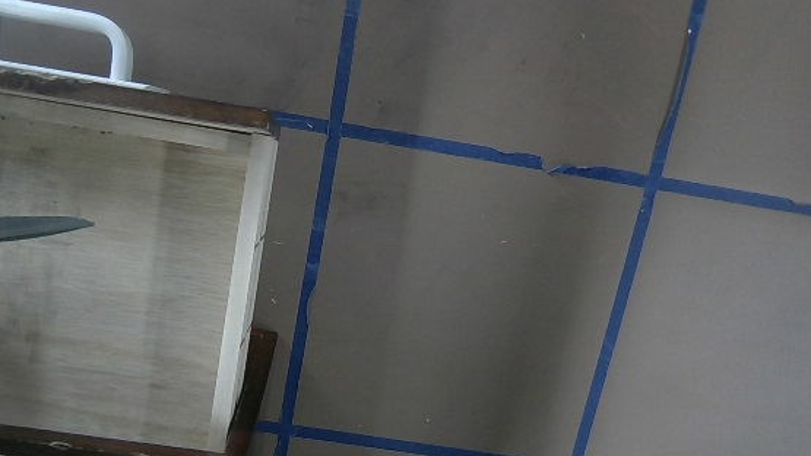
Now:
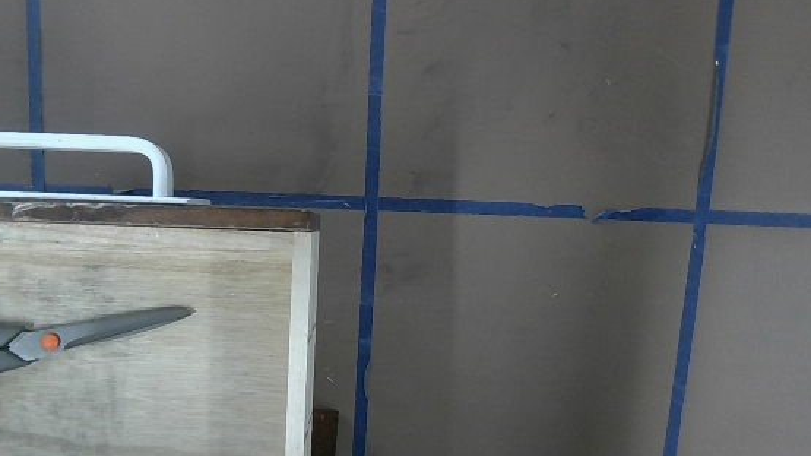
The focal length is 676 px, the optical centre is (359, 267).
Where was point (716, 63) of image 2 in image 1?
[689, 31]
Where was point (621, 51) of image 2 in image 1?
[600, 6]
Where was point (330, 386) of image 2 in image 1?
[273, 307]
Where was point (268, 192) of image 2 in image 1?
[230, 103]
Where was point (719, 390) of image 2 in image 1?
[646, 352]
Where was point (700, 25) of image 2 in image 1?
out of view
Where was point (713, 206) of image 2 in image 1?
[666, 173]
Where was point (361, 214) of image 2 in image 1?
[323, 137]
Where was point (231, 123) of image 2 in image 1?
[199, 26]
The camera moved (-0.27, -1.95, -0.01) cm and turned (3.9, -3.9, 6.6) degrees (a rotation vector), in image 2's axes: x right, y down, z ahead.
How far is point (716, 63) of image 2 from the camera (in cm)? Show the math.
Match in image 1: (689, 31)
Lens distortion: small
With the camera's turn undone = (689, 31) rotated by (-3.9, 3.9, -6.6) degrees = (712, 35)
Parallax in y = 35 - 63 = -28 px
Pixels from centre = 35 - 267 = -232 px
Depth = (focal length * move down - pixels from centre * move ahead) / parallax = (676 * (-1.95) - (-232) * (-0.01)) / (-28) = (-1318.2 - 2.32) / (-28) = -1320.52 / (-28) = 47.2 cm
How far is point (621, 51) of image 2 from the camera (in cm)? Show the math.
Match in image 1: (600, 6)
Lens distortion: small
With the camera's turn undone = (600, 6) rotated by (-3.9, 3.9, -6.6) degrees = (617, 23)
Parallax in y = 23 - 51 = -28 px
Pixels from centre = 23 - 267 = -244 px
Depth = (focal length * move down - pixels from centre * move ahead) / parallax = (676 * (-1.95) - (-244) * (-0.01)) / (-28) = (-1318.2 - 2.44) / (-28) = -1320.64 / (-28) = 47.2 cm
